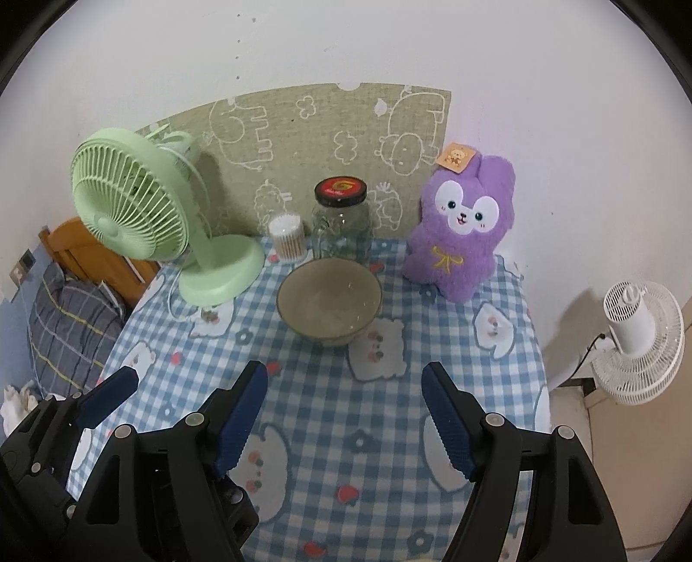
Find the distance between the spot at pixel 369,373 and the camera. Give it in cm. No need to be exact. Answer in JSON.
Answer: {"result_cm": 32}
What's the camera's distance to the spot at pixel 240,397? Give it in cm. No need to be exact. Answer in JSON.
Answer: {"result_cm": 9}
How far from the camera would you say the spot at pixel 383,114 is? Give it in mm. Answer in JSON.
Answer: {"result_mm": 305}
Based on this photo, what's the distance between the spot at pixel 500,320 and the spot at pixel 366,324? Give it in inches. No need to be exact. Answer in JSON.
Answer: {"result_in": 9}
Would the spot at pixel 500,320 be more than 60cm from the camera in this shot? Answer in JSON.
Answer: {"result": false}
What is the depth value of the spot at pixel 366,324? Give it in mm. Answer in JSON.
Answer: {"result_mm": 288}
